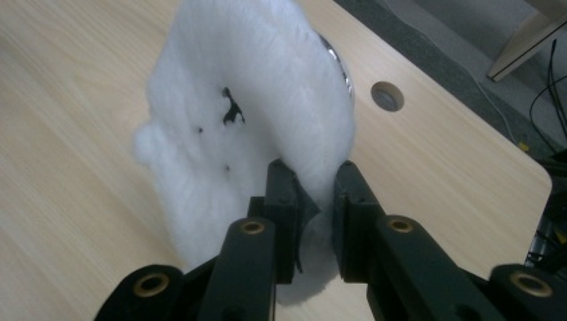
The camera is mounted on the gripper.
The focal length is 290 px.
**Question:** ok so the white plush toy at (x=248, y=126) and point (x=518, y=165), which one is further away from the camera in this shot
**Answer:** point (x=518, y=165)

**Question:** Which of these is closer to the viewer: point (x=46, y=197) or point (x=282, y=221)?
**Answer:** point (x=282, y=221)

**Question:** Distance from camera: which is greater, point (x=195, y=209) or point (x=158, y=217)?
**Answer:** point (x=158, y=217)

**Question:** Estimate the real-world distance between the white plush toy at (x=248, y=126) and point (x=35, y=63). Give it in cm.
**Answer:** 33.9

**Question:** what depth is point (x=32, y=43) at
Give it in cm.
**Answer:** 32.0

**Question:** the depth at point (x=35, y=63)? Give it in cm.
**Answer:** 31.2

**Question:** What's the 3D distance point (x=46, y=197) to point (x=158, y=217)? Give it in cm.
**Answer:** 10.2

